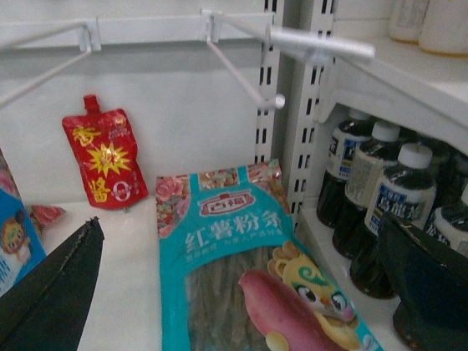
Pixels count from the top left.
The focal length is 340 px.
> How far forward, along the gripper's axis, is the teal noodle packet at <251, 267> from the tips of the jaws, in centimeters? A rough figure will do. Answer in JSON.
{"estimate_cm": 18}
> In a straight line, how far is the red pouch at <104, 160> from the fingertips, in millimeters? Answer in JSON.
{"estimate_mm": 426}
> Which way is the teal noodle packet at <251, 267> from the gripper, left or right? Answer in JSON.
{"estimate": "right"}
